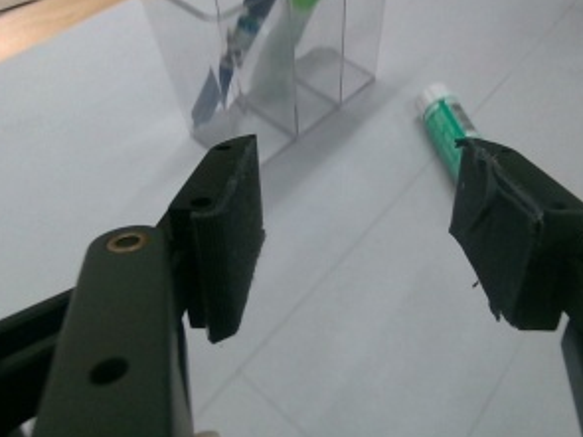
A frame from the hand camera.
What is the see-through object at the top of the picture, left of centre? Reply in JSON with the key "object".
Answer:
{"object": "clear plastic organizer"}
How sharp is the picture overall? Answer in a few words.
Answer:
Soft and slightly blurry
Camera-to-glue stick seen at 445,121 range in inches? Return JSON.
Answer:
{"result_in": 9.5}
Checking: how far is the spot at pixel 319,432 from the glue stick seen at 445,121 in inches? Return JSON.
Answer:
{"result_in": 7.0}
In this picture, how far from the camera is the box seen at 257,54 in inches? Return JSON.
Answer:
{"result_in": 8.0}
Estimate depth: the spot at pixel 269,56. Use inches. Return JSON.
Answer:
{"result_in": 8.2}
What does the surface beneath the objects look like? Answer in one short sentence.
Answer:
It is a pale, whitish-grey flat surface with thin seam lines.
